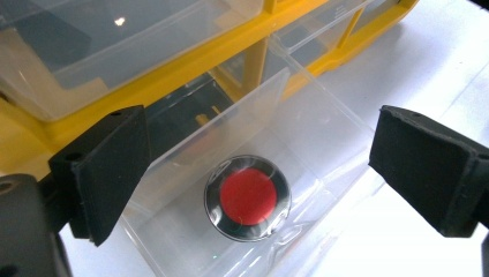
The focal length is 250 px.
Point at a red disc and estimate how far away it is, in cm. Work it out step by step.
Location: (248, 193)
Endpoints: (220, 196), (276, 196)
Apparent size = 276 − 220 = 56 px
True size ≈ 3.9 cm
Depth = focal length × true size ÷ apparent size = 250 × 3.9 ÷ 56 = 17.4 cm
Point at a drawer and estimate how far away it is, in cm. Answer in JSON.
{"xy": [180, 245], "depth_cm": 19.2}
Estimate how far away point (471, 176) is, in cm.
6.1
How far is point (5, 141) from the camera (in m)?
0.078
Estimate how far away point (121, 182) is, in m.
0.075
